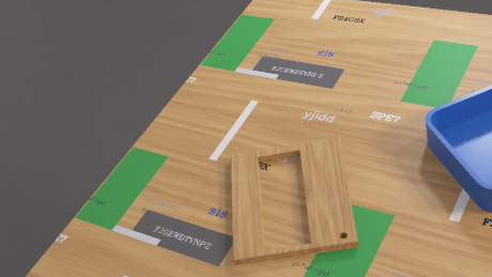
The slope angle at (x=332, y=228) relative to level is 0°.
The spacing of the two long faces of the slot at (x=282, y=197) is 1.8 in.
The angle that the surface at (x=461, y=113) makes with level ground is 90°.
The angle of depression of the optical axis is 42°.
